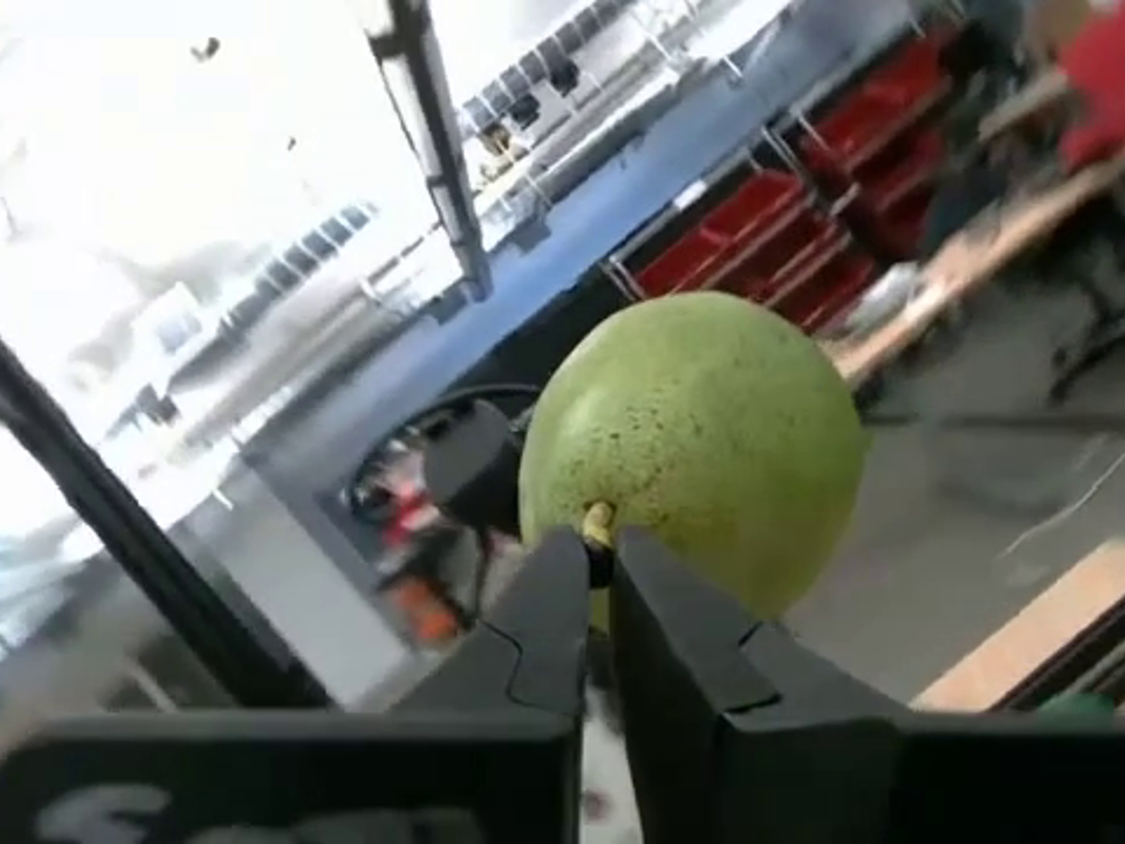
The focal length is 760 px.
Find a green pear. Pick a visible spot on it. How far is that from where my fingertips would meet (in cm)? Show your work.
Where the fingertips would meet: pixel (589, 556), depth ≈ 10.9 cm
Green pear: pixel (697, 432), depth ≈ 13.3 cm
Forward = object depth - fingertip depth = 13.3 - 10.9 = 2.4 cm
Right of the fingertips ≈ 2.1 cm
Down from the fingertips ≈ -1.8 cm
Straight-line distance = √(forward² + right² + down²) = √(2.4² + 2.1² + (-1.8)²) = 3.7 cm
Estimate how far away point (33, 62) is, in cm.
229.3
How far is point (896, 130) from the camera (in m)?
4.420
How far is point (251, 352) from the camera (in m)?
4.528
